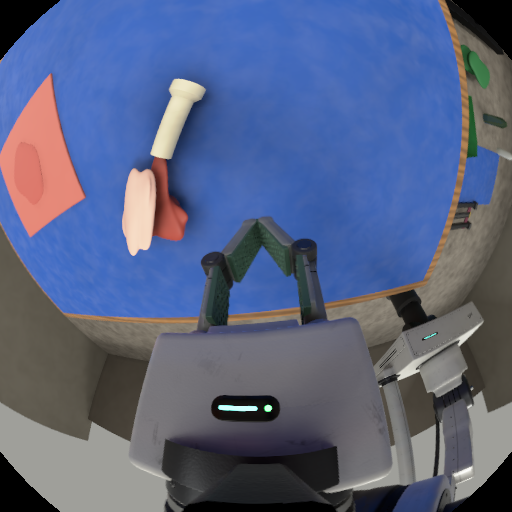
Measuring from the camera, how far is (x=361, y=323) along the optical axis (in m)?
1.897

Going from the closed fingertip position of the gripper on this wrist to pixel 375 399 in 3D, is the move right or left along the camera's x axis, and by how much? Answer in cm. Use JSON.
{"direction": "right", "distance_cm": 2.9}

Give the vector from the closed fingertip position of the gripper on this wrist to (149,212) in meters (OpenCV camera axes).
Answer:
(-0.141, -0.039, 0.063)

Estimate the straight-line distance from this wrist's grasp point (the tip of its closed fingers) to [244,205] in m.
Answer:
0.129

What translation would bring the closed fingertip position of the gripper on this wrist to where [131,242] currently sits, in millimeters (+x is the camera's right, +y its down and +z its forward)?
(-179, -2, 77)

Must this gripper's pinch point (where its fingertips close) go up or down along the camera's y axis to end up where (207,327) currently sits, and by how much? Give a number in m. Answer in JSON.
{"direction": "down", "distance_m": 0.052}

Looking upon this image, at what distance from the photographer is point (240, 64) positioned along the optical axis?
5.92 inches

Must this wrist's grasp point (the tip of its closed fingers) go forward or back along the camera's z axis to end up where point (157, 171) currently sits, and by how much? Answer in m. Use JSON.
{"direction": "forward", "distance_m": 0.057}

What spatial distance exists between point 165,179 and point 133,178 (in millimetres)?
44

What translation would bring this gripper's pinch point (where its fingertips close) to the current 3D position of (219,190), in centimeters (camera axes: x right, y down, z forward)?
(-5.4, -7.5, 10.0)

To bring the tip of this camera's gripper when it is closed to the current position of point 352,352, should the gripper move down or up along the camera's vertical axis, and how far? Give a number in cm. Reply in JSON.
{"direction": "down", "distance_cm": 4.6}

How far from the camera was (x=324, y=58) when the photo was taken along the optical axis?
0.454 feet

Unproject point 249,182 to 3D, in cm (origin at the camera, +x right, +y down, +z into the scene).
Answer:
(-0.9, -10.0, 25.1)

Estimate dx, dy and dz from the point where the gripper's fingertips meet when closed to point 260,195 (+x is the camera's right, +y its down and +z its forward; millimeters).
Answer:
(3, -68, 105)

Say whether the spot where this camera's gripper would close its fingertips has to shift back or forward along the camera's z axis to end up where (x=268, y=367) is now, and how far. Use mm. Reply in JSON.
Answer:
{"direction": "back", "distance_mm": 107}

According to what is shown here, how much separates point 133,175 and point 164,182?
0.146ft

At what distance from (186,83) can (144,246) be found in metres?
0.215

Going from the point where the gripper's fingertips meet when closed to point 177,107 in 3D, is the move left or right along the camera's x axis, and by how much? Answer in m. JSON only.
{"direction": "left", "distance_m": 0.089}

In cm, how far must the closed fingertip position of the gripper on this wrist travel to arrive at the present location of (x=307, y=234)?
16.6

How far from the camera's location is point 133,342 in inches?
91.77
